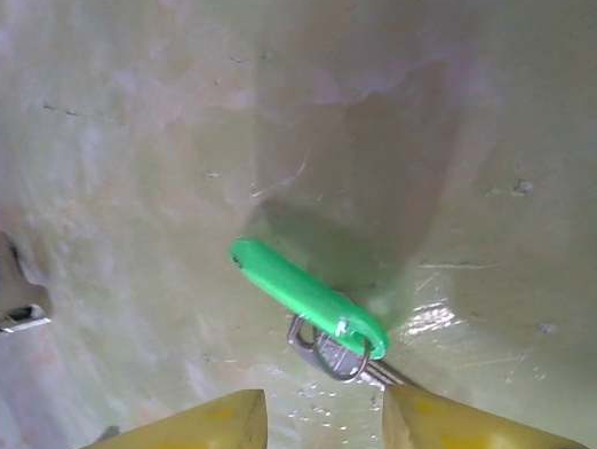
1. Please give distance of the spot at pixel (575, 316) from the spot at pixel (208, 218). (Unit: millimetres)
They're about 99 millimetres apart.
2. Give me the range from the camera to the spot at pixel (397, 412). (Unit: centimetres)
That's 7.7 centimetres.
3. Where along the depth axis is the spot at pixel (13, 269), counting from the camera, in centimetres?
22.0 centimetres.
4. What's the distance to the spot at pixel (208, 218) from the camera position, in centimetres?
That's 13.7 centimetres.
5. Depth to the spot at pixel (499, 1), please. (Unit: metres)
Depth: 0.076 metres.
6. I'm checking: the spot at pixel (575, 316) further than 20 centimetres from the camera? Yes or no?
No
